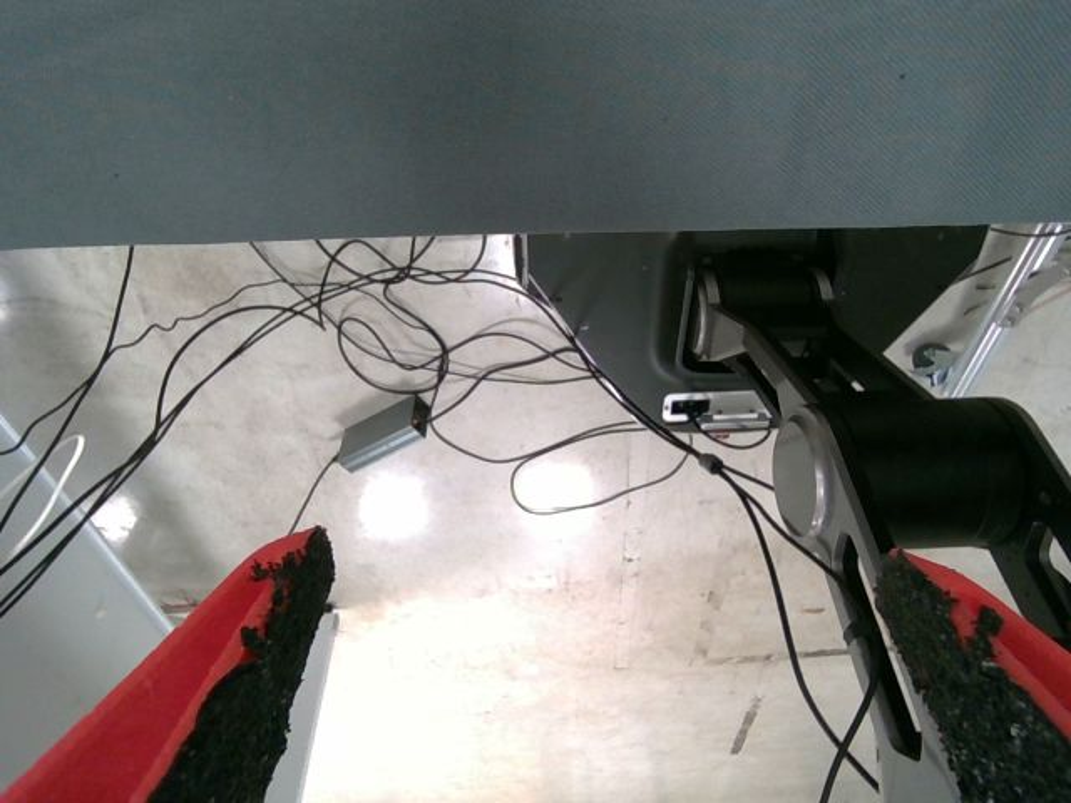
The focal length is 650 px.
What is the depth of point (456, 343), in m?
1.299
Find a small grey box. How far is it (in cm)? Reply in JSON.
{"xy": [399, 425], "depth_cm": 135.1}
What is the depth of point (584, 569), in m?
1.853
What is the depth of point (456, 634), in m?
2.090
